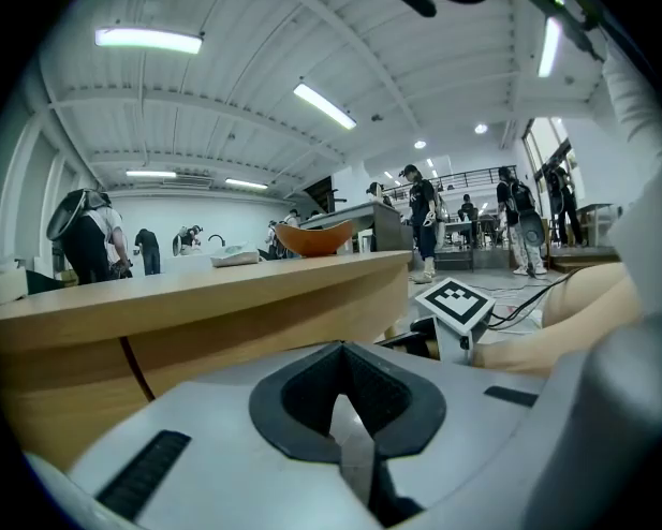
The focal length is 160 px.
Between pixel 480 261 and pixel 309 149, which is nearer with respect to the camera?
pixel 480 261

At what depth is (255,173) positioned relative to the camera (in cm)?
368.8

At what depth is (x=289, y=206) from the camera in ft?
17.356

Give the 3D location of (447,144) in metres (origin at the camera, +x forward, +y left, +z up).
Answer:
(2.620, -2.613, 2.745)

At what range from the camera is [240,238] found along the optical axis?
4.313 m

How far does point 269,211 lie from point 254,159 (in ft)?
5.911

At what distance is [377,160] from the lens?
3495 mm

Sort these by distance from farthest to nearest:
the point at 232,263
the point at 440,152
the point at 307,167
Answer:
the point at 307,167
the point at 440,152
the point at 232,263

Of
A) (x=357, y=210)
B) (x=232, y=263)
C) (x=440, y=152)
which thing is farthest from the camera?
(x=440, y=152)

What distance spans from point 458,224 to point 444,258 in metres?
0.621

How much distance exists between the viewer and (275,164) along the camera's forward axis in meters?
3.692

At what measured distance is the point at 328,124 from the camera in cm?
250.1

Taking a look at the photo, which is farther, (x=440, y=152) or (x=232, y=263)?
(x=440, y=152)

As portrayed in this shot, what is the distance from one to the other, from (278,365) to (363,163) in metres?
4.354

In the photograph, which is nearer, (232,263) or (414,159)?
(232,263)

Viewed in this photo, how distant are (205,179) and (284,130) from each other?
2603 mm

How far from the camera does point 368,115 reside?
2231mm

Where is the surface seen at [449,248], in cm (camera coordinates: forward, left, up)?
(256.4, -217.4, 30.6)

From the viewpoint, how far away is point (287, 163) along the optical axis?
12.270ft

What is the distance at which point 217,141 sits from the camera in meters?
2.372

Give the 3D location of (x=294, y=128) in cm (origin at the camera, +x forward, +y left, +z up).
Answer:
(250.1, 71.9, 259.9)

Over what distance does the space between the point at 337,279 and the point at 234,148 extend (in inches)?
165.17

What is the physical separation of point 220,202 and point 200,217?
713 millimetres
